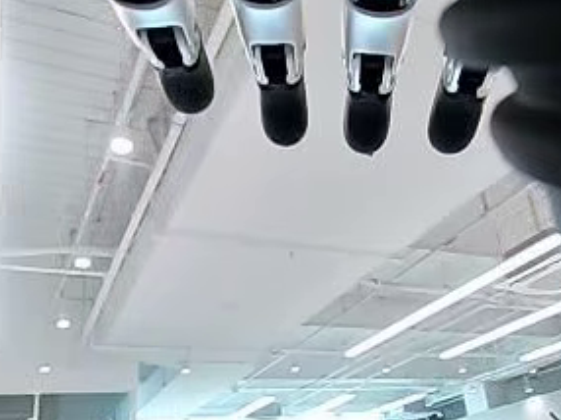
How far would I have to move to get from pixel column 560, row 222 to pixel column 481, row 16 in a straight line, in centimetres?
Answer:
2.2
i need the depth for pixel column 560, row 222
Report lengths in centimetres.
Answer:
6.1
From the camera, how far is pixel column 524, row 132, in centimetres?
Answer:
5.8
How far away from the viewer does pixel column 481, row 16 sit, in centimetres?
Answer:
5.7
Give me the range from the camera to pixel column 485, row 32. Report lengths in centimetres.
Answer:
5.7
